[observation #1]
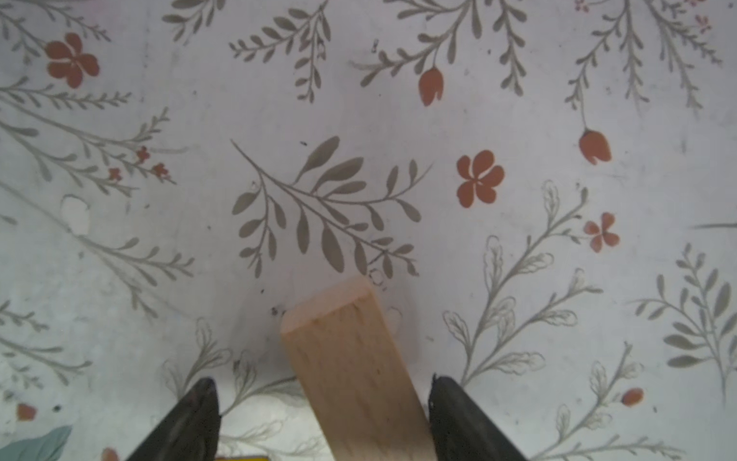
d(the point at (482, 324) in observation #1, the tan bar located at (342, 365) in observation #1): 2.0 inches
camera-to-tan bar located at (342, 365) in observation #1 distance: 3.7 inches
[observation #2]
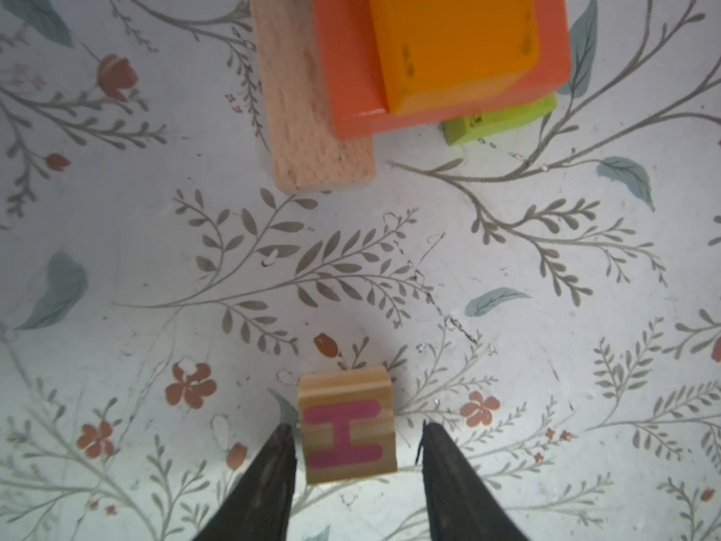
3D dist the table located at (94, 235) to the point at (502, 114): 5.2 inches
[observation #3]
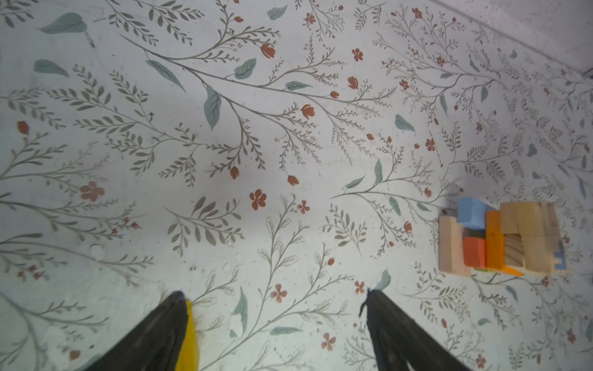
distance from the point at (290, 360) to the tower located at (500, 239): 9.4 inches
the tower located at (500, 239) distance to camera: 8.4 inches
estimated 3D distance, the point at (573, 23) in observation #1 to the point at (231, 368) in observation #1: 5.9 inches
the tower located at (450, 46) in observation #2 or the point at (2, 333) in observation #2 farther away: the point at (2, 333) in observation #2
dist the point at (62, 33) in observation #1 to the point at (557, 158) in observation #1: 6.1 inches
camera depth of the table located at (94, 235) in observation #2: 3.8 inches
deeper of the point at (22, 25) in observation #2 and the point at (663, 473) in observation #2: the point at (663, 473) in observation #2
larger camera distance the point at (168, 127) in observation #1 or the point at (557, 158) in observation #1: the point at (557, 158) in observation #1
